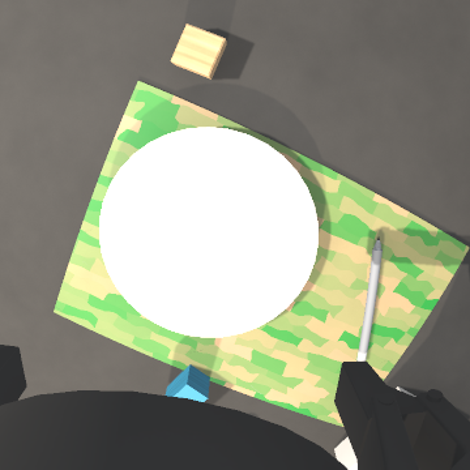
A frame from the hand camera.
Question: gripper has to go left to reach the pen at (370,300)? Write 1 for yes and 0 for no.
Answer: 0

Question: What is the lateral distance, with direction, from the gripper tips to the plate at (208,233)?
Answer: right: 0.2 inches

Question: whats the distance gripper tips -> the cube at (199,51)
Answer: 8.9 inches

